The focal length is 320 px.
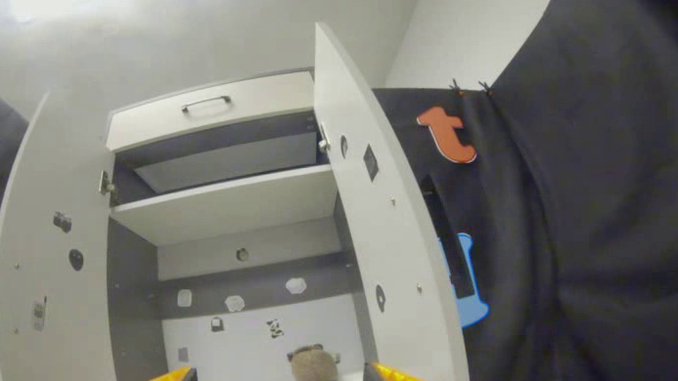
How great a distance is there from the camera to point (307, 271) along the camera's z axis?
2.523 ft

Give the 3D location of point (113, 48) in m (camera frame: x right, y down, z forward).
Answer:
(-1.228, -1.048, 1.312)

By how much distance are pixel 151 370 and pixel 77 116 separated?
65.3 cm

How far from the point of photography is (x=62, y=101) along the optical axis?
394mm

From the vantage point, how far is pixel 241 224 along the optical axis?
0.77 meters

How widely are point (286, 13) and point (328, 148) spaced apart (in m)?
1.53

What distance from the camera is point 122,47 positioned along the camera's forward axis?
4.412ft

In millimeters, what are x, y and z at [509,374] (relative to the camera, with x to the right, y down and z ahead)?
(588, 607, 725)

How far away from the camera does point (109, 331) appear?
0.39m

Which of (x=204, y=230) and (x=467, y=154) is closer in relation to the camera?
(x=204, y=230)

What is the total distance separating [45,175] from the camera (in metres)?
0.33

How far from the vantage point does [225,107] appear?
68.2 cm

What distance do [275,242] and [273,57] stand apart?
1.60 metres

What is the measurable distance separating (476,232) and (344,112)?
69.3 cm

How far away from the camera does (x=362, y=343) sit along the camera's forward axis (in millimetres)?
665

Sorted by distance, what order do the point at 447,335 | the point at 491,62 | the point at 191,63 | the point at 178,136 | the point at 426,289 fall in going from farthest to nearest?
1. the point at 191,63
2. the point at 491,62
3. the point at 178,136
4. the point at 426,289
5. the point at 447,335

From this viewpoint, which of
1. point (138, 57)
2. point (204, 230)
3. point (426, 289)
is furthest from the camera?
point (138, 57)

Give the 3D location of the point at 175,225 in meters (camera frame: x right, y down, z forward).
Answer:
(-0.391, 0.086, 0.676)

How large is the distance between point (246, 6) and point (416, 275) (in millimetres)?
1850

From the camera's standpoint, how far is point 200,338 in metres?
0.64

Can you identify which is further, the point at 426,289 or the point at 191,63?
the point at 191,63

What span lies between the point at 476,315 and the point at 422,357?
2.220 feet

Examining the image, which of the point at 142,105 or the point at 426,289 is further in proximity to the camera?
the point at 142,105
